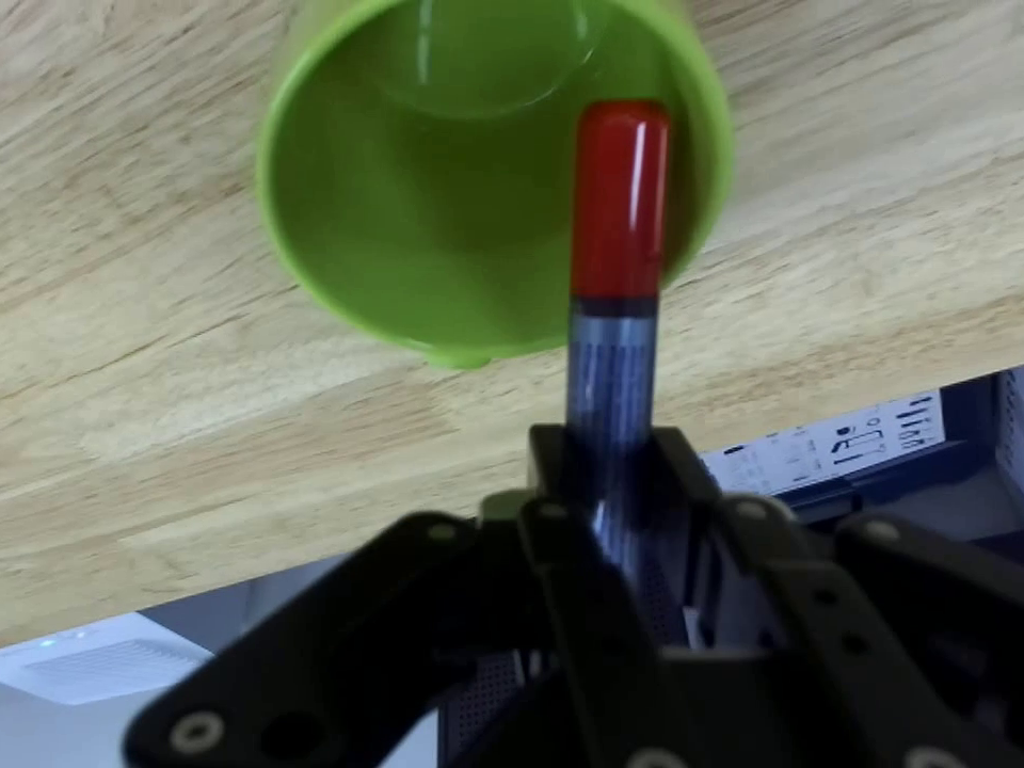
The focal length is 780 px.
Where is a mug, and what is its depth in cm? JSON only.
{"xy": [434, 214], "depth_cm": 19.4}
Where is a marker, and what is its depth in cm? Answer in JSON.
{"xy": [613, 341], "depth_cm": 15.1}
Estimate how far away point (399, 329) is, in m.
0.166
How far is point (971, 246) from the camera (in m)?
0.278
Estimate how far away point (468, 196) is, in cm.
20.3
